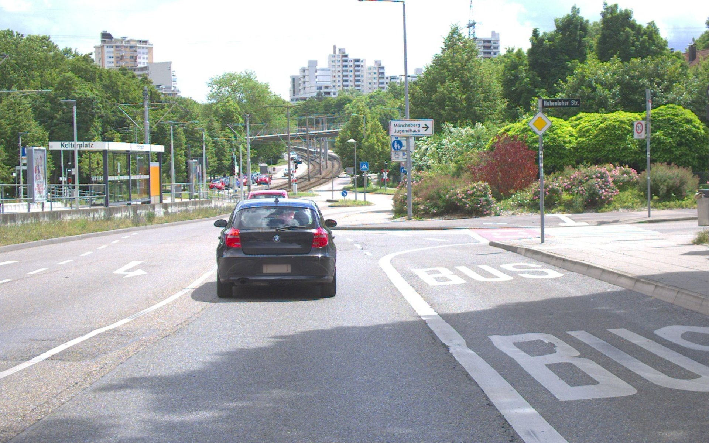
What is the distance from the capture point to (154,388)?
9.84 meters

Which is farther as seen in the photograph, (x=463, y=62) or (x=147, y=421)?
(x=463, y=62)

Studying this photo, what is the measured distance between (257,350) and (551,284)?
7.66 meters

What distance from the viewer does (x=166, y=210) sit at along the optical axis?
1952 inches

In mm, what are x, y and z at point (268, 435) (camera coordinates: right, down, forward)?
(-530, 1369, 7996)

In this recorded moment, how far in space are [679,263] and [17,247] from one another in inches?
672

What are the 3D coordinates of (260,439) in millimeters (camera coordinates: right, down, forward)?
(-576, 1382, 7908)

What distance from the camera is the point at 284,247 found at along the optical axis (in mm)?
17001

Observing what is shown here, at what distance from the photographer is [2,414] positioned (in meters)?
8.75

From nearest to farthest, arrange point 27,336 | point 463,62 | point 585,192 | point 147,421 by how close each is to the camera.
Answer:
1. point 147,421
2. point 27,336
3. point 585,192
4. point 463,62

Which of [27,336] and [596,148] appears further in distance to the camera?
[596,148]

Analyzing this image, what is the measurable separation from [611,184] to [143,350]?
1389 inches

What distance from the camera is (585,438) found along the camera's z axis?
7815 mm

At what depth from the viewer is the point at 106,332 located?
13.4m

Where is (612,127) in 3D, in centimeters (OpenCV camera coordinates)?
(1156, -394, 5615)

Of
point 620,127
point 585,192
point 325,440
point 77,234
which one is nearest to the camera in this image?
point 325,440

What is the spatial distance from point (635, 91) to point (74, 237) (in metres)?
39.6

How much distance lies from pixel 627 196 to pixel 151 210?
67.6 ft

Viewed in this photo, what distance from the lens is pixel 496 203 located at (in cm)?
4537

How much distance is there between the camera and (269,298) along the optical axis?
17.9 m

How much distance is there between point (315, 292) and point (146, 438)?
1085 centimetres

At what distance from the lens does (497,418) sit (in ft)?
28.4
